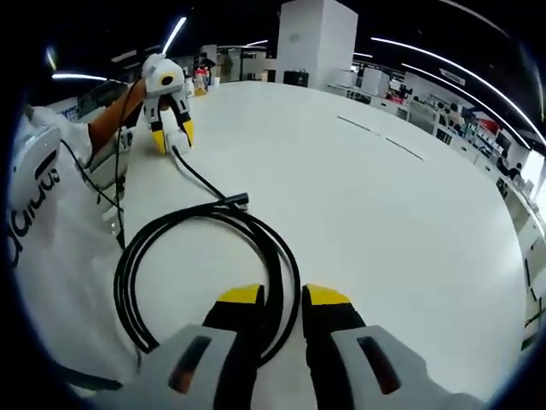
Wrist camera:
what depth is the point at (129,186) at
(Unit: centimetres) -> 20.5 centimetres.
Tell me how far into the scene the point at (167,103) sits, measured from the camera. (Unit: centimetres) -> 26.8 centimetres.
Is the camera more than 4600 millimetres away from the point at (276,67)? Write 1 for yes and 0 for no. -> 0
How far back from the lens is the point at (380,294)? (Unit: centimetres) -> 12.1 centimetres.
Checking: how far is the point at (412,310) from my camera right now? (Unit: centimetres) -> 10.6 centimetres.
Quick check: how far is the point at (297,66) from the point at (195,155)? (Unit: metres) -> 3.297 metres.
